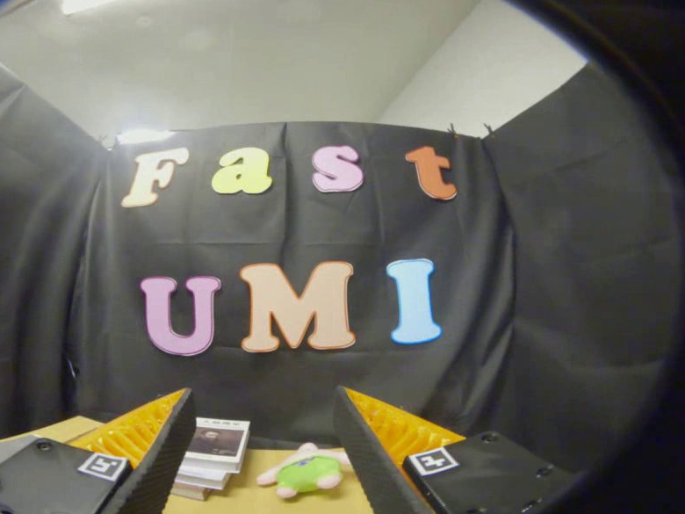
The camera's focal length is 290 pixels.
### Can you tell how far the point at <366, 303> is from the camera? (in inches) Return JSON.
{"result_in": 37.0}

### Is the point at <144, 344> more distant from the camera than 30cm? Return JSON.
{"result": true}

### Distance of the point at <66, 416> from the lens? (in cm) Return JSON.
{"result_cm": 52.7}

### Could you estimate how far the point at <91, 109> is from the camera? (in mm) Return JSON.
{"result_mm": 1405}

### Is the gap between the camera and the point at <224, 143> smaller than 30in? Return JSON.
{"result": false}

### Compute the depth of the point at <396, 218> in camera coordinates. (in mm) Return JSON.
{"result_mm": 1056}

